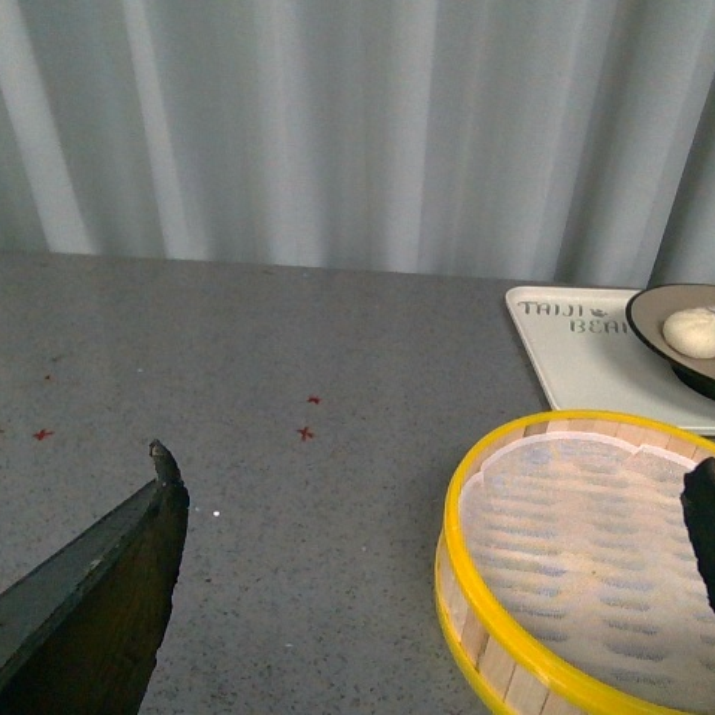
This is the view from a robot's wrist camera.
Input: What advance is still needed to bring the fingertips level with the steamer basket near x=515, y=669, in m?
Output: 0.086 meters
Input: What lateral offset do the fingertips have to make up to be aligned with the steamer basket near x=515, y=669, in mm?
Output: Right by 54 millimeters
